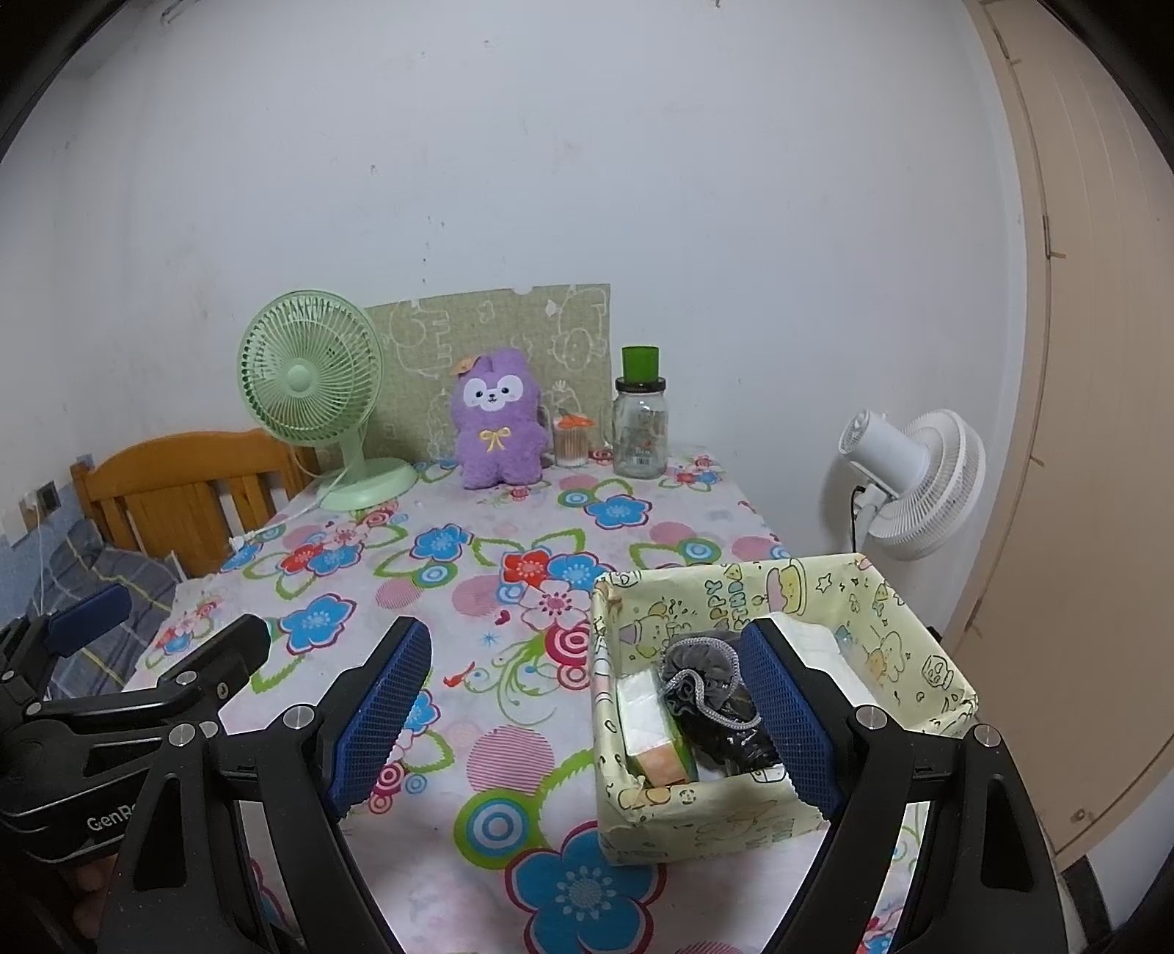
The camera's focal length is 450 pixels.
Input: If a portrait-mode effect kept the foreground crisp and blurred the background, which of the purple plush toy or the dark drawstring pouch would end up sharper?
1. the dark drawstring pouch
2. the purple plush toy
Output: 1
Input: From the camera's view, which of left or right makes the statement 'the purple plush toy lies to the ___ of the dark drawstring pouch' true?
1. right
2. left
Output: 2
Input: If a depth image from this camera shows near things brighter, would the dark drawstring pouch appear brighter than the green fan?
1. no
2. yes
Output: 2
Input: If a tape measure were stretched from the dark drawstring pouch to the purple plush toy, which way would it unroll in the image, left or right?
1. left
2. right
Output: 1
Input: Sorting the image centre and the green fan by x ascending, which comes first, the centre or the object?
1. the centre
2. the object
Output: 2
